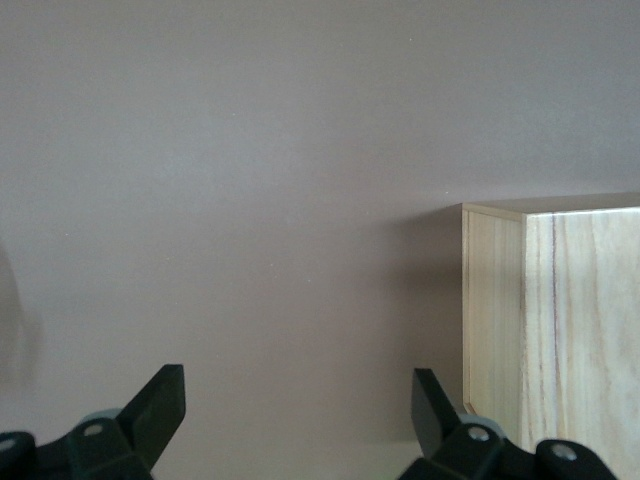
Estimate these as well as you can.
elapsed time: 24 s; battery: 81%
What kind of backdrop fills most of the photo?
Most of the photo is filled by a plain, smooth greyish surface.
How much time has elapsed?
24 s
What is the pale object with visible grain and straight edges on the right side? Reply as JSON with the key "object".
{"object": "wooden box or block"}
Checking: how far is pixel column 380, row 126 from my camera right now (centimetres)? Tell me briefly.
59.8 cm or so.
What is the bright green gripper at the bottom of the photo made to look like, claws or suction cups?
The gripper is black, not green, and has claw-like fingers.
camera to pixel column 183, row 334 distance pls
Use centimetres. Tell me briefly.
Close to 66.0 cm.
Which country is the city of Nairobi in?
Kenya
